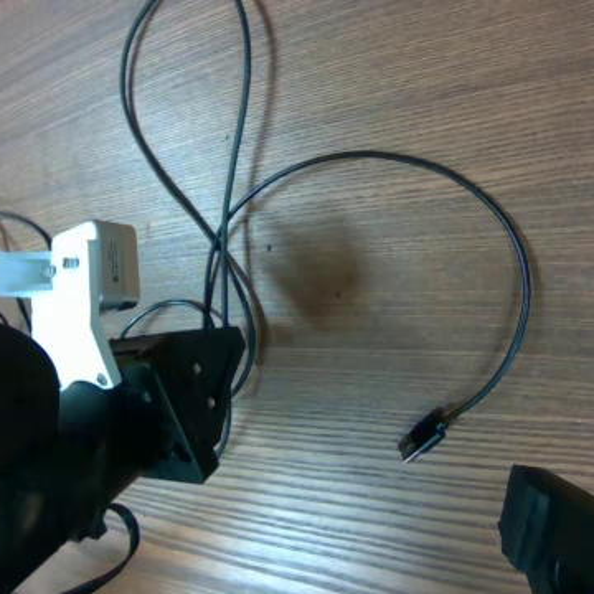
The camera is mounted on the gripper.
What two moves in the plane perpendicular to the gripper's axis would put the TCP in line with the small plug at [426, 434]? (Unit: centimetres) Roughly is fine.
9 cm to the right / 13 cm down

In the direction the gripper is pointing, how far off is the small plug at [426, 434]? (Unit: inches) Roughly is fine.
approx. 7 in

